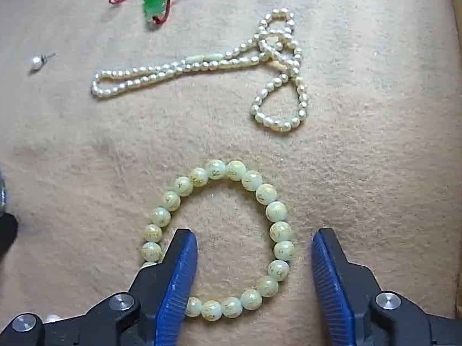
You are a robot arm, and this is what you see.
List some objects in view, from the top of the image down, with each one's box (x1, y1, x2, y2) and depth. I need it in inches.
- pearl necklace: [91, 8, 308, 133]; 6.2 in
- pearl necklace: [140, 159, 294, 322]; 4.4 in

